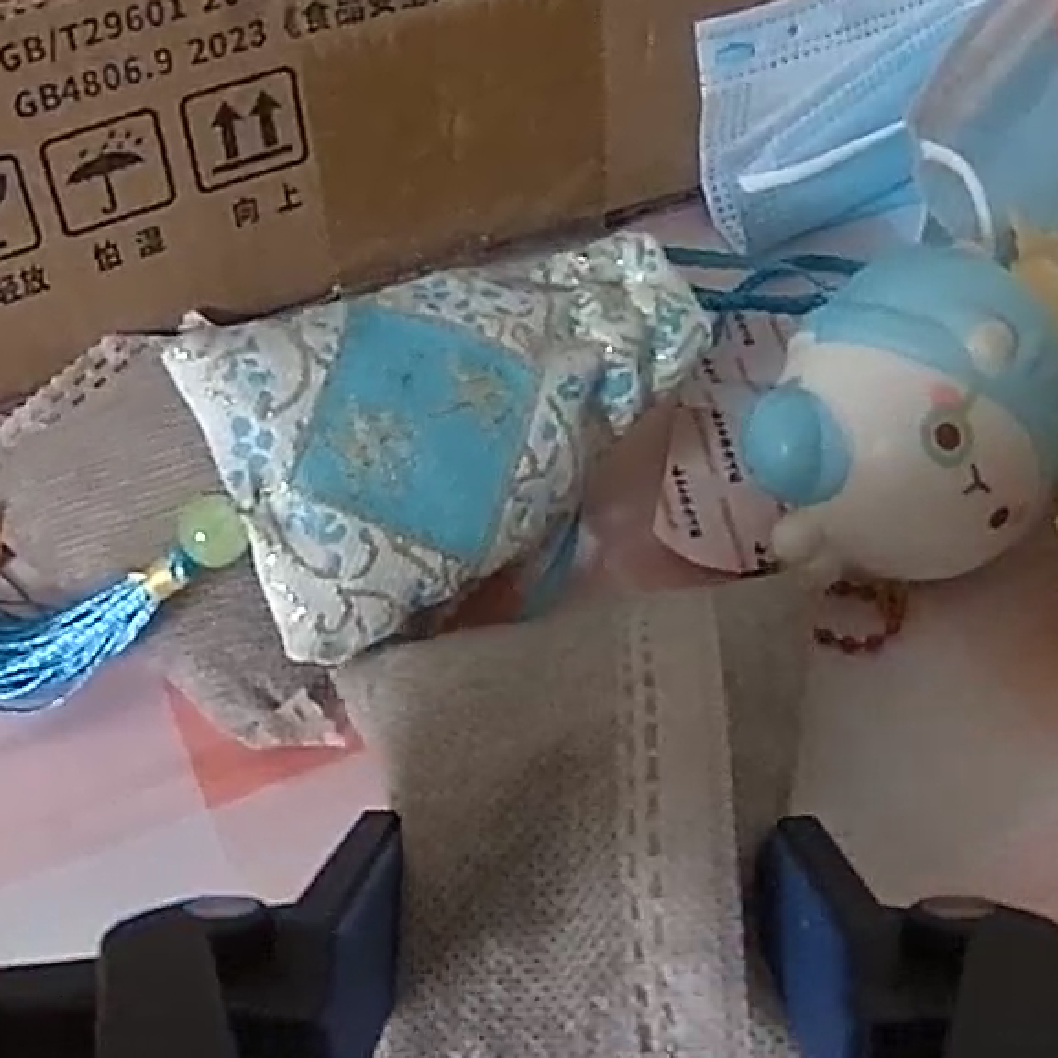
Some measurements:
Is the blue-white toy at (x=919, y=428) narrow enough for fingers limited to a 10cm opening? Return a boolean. true
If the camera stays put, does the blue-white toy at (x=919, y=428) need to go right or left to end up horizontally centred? left
